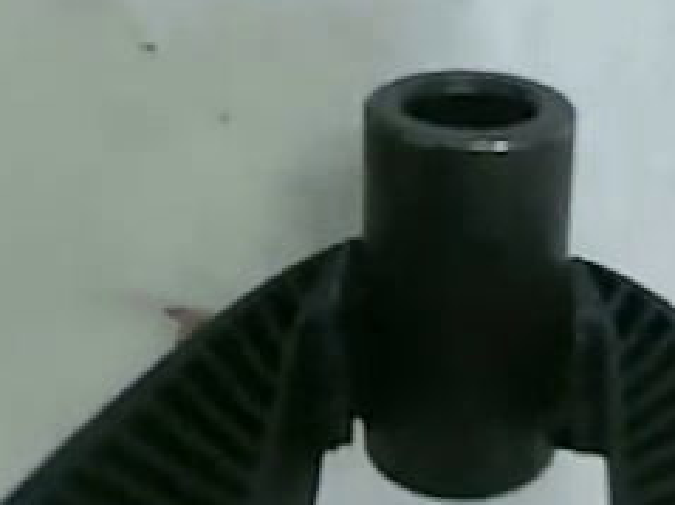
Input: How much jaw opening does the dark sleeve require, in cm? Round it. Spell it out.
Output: Two centimetres
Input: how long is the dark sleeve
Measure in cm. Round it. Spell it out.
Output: Four centimetres
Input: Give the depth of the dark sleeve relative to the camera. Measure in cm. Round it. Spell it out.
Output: Eleven centimetres
